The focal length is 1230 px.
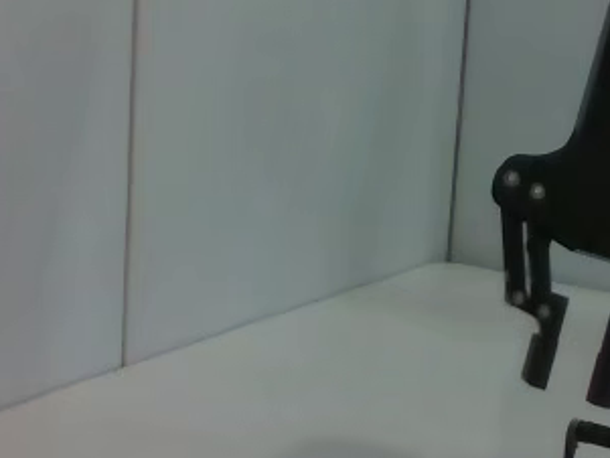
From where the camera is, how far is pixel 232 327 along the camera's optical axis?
0.772 metres

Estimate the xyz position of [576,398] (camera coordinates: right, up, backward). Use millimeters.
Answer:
(153, -96, -694)

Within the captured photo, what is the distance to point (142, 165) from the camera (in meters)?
0.677

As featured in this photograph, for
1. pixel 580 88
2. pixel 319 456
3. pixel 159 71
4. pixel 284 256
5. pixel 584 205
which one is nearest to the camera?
pixel 584 205

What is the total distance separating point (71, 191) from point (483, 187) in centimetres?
44.6

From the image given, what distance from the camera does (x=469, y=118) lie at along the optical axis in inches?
39.17

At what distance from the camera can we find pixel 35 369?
0.634 metres

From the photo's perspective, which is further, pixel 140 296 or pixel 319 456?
pixel 140 296

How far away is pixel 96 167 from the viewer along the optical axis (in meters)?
0.647

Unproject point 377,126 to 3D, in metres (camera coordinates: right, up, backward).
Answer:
(0.053, 0.074, -0.891)

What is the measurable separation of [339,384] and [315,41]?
9.35 inches

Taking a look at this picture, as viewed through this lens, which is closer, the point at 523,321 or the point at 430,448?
the point at 430,448

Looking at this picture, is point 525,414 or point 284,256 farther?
point 284,256

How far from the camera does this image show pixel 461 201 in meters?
1.007

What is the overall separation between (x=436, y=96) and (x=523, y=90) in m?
0.070

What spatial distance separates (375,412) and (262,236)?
175 mm

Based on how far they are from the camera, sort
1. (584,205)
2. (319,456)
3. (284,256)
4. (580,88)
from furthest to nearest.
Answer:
(580,88) > (284,256) > (319,456) > (584,205)

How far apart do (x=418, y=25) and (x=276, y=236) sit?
223 millimetres

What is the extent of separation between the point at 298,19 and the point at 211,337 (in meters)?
0.208

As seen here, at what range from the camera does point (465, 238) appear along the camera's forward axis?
1.010 m

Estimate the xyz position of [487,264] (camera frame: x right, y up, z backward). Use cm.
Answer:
(14.9, -2.9, -100.0)

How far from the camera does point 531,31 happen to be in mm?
957

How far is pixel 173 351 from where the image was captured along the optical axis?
726 mm
